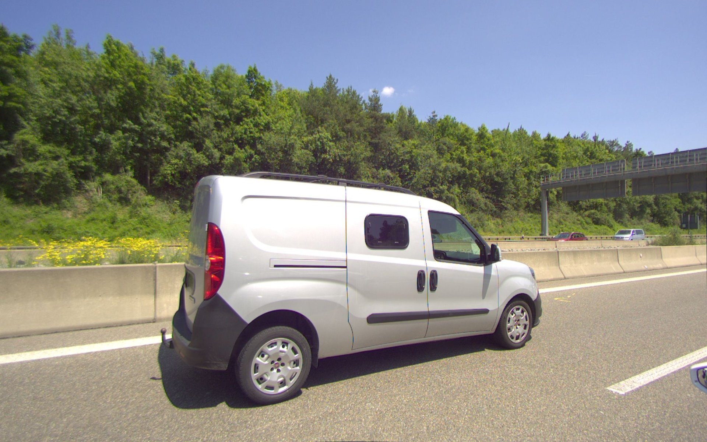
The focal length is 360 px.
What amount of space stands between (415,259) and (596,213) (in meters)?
71.9

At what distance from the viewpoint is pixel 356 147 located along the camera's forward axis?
40574 millimetres

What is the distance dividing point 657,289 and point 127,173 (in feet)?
116

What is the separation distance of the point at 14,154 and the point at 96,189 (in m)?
5.59

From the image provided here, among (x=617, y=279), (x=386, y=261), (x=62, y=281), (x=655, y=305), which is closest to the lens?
(x=386, y=261)

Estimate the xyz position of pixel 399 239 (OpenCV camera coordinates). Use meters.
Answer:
(0.44, 0.16, 3.66)

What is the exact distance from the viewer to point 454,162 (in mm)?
47013

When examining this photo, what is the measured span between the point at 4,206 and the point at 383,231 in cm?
3258

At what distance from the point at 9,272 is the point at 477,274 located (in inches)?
231

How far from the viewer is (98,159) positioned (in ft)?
106

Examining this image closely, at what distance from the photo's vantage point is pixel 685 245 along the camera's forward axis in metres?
16.0

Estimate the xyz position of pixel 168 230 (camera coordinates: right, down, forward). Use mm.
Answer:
(-1369, 46, 2637)

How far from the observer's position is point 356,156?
1619 inches

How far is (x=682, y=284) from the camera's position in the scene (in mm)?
9530

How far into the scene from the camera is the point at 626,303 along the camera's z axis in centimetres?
725

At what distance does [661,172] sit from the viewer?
37605 millimetres

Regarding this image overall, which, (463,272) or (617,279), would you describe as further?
(617,279)

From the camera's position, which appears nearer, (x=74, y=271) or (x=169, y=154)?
(x=74, y=271)

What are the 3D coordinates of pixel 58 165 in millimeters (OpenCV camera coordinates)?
(-22157, -4177, 26961)

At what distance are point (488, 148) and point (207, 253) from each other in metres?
59.9

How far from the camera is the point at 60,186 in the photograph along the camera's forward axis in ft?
94.8

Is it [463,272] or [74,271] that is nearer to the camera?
[463,272]

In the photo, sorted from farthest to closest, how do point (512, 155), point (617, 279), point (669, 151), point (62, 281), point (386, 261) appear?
1. point (512, 155)
2. point (669, 151)
3. point (617, 279)
4. point (62, 281)
5. point (386, 261)
